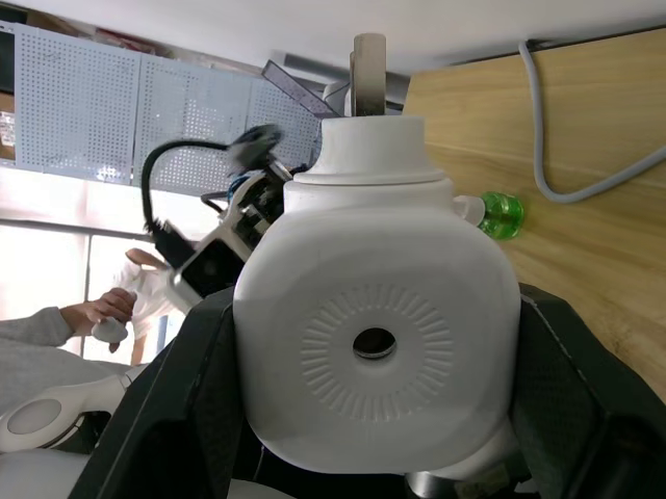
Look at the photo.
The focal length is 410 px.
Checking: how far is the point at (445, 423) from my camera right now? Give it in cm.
The point at (445, 423) is at a depth of 8.2cm.
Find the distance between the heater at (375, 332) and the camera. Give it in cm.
The heater at (375, 332) has a depth from the camera of 8.1cm.
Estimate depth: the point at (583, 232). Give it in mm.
Seen from the camera, the point at (583, 232) lies at a depth of 310mm.
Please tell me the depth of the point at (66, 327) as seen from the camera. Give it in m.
The distance between the lens and the point at (66, 327) is 0.906m.
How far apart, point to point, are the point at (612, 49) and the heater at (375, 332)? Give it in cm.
A straight line from the point at (612, 49) to the heater at (375, 332) would be 34.3cm long.
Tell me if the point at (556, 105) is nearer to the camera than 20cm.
no
